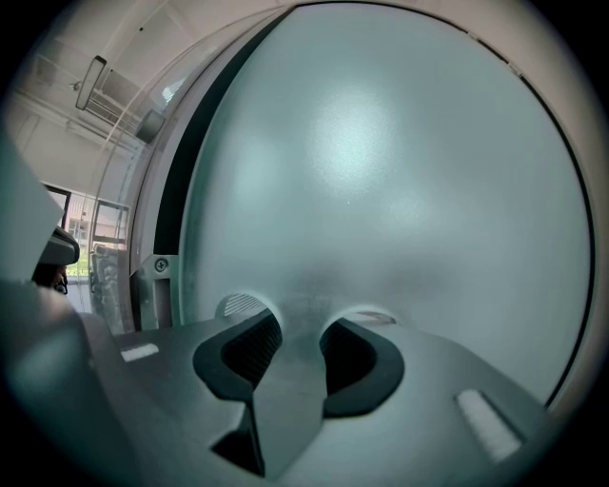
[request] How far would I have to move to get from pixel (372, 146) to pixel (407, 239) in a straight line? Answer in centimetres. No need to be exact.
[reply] About 9 cm, straight-line.
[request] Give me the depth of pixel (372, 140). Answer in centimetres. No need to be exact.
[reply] It's roughly 11 cm from the lens.
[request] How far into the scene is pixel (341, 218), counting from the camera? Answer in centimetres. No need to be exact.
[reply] It's 11 cm away.
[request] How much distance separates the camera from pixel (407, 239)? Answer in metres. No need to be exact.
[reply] That's 0.10 m.
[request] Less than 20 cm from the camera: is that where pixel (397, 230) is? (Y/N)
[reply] Y
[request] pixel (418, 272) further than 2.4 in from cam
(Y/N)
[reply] Y
